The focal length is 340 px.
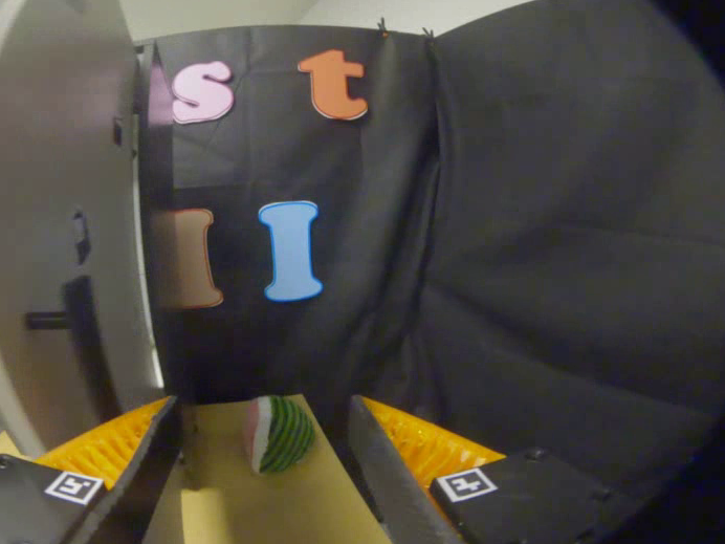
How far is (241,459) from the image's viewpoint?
66.3 centimetres

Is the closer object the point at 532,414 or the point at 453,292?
the point at 532,414

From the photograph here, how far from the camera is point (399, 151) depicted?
37.04 inches

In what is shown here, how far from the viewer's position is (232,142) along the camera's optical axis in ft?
2.785

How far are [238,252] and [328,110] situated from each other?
1.789ft

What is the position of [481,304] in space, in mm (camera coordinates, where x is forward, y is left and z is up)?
(889, -325, -98)

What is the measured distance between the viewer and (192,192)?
855 millimetres

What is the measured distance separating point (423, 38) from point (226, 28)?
0.630 m

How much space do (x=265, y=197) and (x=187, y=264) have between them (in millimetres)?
323

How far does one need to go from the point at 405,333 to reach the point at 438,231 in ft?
1.307

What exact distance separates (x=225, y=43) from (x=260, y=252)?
767 mm

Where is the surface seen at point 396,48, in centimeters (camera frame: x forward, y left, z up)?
(87.0, -16.4, 79.4)

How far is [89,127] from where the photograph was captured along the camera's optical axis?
23.6 centimetres

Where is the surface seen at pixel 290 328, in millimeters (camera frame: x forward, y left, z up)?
(1027, 215, -201)

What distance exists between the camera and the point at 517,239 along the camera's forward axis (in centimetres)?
77.1

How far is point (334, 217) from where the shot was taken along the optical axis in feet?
3.201

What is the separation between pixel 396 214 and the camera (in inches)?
38.59

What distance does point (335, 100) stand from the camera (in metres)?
0.890

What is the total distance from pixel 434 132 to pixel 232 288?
816 millimetres

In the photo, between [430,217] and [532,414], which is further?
[430,217]

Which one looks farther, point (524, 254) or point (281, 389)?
point (281, 389)
